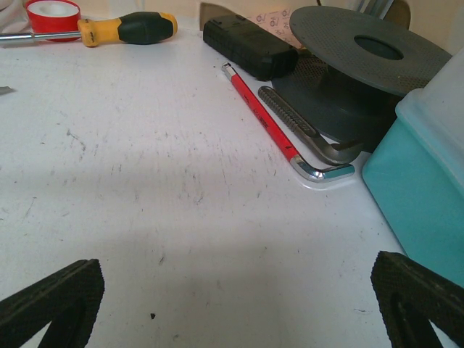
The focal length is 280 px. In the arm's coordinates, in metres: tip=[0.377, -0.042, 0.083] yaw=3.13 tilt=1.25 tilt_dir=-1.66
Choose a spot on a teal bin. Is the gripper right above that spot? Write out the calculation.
Teal bin: pixel (413, 174)
Where the gripper would land: (202, 331)
Gap right in the picture: about 0.132 m
Gap up in the picture: about 0.093 m
Picture right, in the arm's axes = (cos(yaw), sin(yaw)) = (cos(3.13), sin(3.13)) = (-1.000, 0.012)
Picture up, in the arm's axes = (-sin(yaw), cos(yaw)) = (-0.012, -1.000)
Move = gap right * picture right + gap up * picture up = 0.132 * (-1.000, 0.012) + 0.093 * (-0.012, -1.000) = (-0.133, -0.091) m
Goal = tip + move = (0.377, -0.042) + (-0.133, -0.091) = (0.244, -0.133) m
Distance to move = sqrt((-0.133)^2 + (-0.091)^2) = 0.161 m
Lined up (within 0.02 m)? 0.161 >= 0.02, so no
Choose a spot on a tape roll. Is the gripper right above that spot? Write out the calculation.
Tape roll: pixel (51, 16)
Where the gripper would land: (202, 331)
Gap right in the picture: about -0.183 m
Gap up in the picture: about 0.268 m
Picture right, in the arm's axes = (cos(yaw), sin(yaw)) = (cos(3.13), sin(3.13)) = (-1.000, 0.012)
Picture up, in the arm's axes = (-sin(yaw), cos(yaw)) = (-0.012, -1.000)
Move = gap right * picture right + gap up * picture up = -0.183 * (-1.000, 0.012) + 0.268 * (-0.012, -1.000) = (0.180, -0.270) m
Goal = tip + move = (0.377, -0.042) + (0.180, -0.270) = (0.557, -0.312) m
Distance to move = sqrt(0.180^2 + (-0.270)^2) = 0.324 m
Lined up (within 0.02 m)? 0.324 >= 0.02, so no
